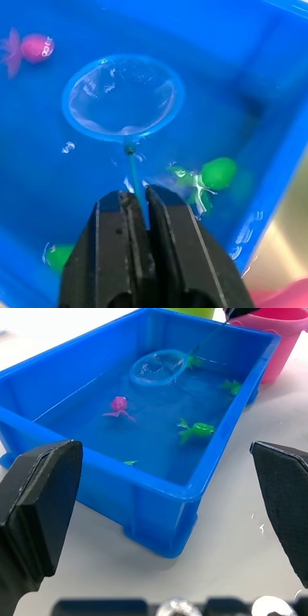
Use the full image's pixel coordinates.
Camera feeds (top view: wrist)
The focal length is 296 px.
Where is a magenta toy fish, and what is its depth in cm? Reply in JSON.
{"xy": [29, 49], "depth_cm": 20.5}
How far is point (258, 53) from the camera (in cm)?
18.0
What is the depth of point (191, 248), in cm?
6.2
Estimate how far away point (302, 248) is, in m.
0.19
